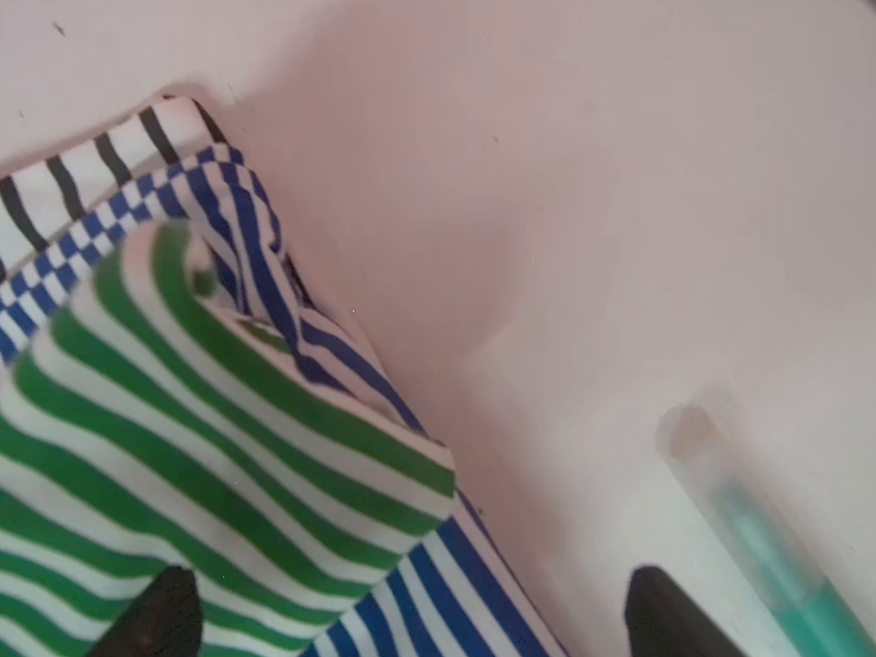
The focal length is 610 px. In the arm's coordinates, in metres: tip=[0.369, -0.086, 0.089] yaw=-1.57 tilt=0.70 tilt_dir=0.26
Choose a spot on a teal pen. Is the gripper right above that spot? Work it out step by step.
Teal pen: pixel (820, 616)
Spot straight below the gripper: (464, 523)
Gap right in the picture ~ 0.081 m
Gap up in the picture ~ -0.015 m
Picture right, in the arm's axes = (cos(yaw), sin(yaw)) = (cos(-1.57), sin(-1.57)) = (0.001, -1.000)
Picture up, in the arm's axes = (-sin(yaw), cos(yaw)) = (1.000, 0.001)
Move = gap right * picture right + gap up * picture up = 0.081 * (0.001, -1.000) + (-0.015) * (1.000, 0.001) = (-0.015, -0.081) m
Target = tip + move = (0.369, -0.086) + (-0.015, -0.081) = (0.354, -0.167) m
Length of the move = sqrt((-0.015)**2 + (-0.081)**2) = 0.082 m
Lined up (within 0.02 m)? 0.082 >= 0.02, so no
